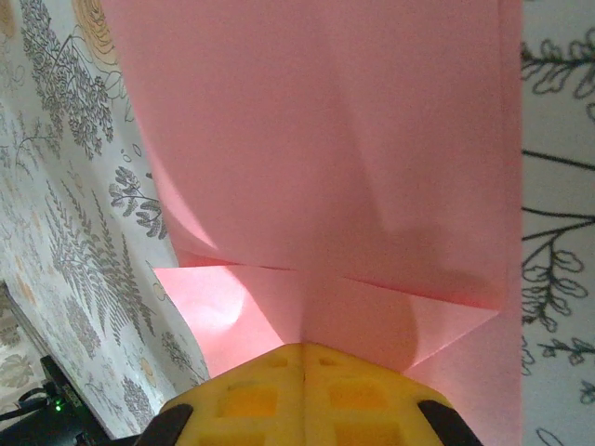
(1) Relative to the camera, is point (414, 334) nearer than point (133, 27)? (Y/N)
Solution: Y
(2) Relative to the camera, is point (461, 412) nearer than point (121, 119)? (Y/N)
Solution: Y
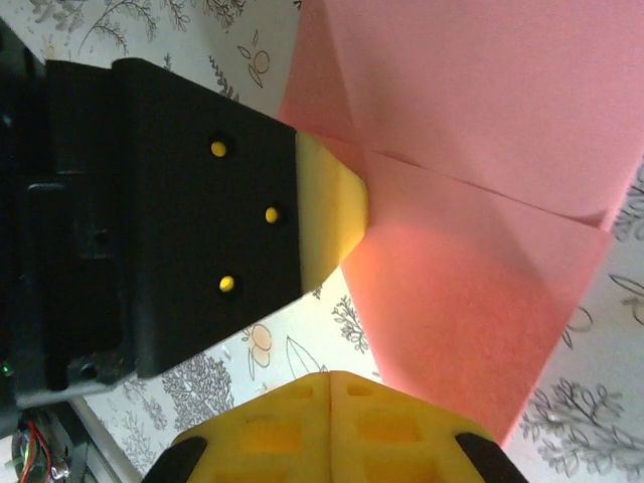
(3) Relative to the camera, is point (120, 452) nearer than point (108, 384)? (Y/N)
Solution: N
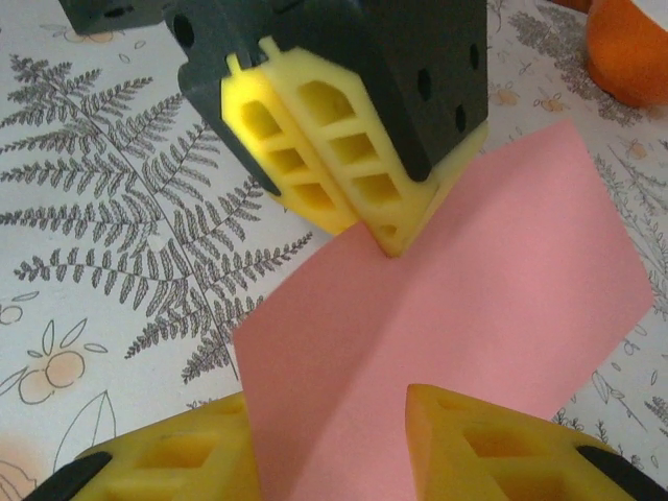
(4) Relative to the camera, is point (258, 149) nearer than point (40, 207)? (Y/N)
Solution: Y
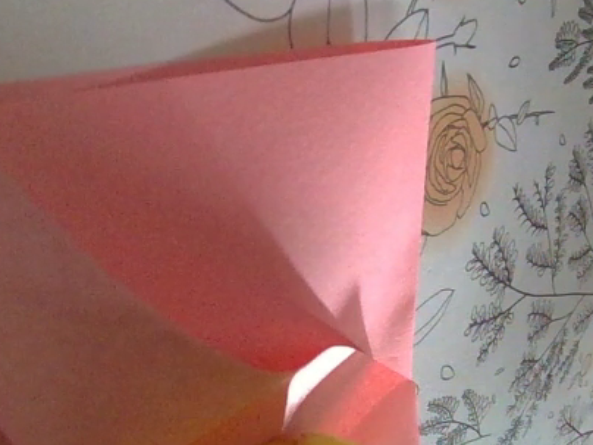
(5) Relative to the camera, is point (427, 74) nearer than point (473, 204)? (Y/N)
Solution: Y
